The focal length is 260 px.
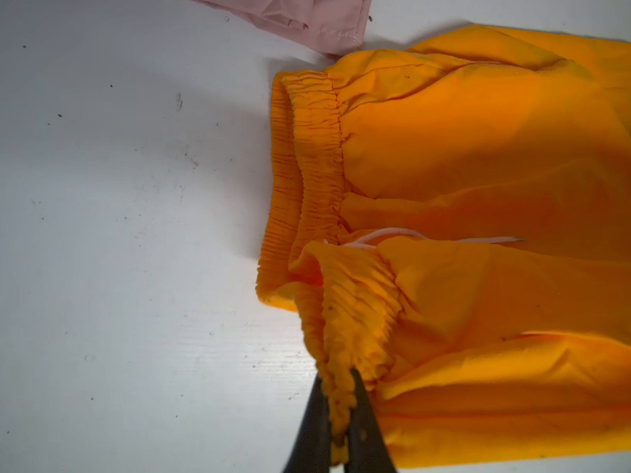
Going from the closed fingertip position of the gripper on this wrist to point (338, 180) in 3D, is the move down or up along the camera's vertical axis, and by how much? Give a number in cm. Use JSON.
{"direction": "up", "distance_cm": 9.1}

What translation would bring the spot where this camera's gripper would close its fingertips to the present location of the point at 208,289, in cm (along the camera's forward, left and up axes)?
(12.7, 9.2, 1.0)

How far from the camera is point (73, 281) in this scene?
20.3cm

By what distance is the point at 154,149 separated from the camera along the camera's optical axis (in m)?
0.208

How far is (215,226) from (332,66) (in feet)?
0.504

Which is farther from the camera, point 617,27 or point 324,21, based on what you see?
point 617,27

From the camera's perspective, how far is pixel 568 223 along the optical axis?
25.8 cm

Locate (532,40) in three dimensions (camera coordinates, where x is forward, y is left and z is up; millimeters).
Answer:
(267, -237, 199)

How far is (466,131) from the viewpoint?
0.774 ft

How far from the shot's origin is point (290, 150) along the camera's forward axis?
0.719 ft

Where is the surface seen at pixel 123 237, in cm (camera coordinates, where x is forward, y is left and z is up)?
(20.7, 14.0, 0.0)

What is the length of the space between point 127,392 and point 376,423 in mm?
222

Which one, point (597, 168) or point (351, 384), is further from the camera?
point (597, 168)

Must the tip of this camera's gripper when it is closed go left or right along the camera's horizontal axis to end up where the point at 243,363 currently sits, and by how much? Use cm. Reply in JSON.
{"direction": "left", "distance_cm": 6.6}

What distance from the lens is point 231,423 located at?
23.2 centimetres

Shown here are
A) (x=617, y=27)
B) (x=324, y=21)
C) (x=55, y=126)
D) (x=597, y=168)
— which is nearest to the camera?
(x=55, y=126)

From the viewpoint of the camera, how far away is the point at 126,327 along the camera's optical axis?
8.33 inches

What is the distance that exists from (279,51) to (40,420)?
309mm

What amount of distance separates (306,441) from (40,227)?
233 mm

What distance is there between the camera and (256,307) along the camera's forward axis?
0.231m

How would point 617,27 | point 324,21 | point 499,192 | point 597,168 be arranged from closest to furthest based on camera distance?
point 324,21, point 499,192, point 597,168, point 617,27

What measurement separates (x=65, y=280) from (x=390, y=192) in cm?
24.9

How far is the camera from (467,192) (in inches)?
9.19

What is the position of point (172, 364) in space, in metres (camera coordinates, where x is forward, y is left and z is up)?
(0.220, 0.111, -0.093)

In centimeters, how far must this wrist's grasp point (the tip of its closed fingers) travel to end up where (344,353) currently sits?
1.3

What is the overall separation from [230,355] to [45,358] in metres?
0.121
